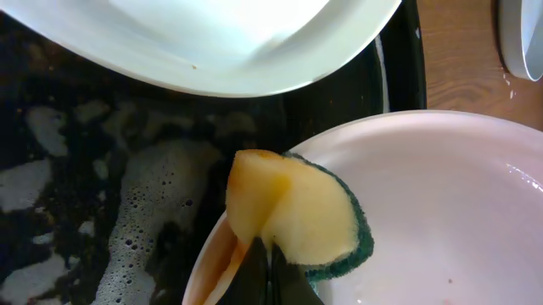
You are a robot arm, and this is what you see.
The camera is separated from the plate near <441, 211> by 12.4 centimeters.
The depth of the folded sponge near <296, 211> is 8.0 centimeters.
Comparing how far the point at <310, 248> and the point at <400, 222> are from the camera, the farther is the point at <400, 222>.
